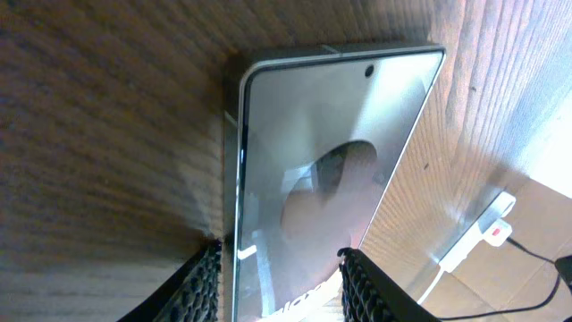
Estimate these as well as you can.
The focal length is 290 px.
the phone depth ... 75 millimetres
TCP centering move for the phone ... right: 11 millimetres; up: 53 millimetres
